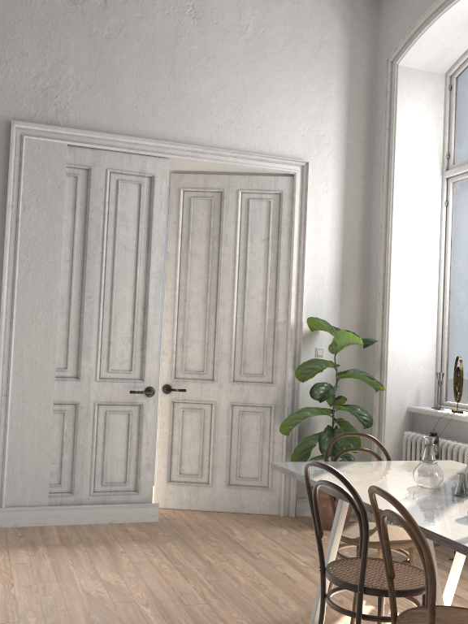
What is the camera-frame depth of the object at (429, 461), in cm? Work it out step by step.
Opposite edges: (424, 436), (433, 488)
Real size across the line of sight: about 23.3 cm
Apparent size = sqrt((433 - 424)^2 + (488 - 436)^2) = 53 px
Focal length: about 720 px
Distance from the camera = focal length * real size / apparent size = 720 * 23.3 / 53 = 316.5 cm
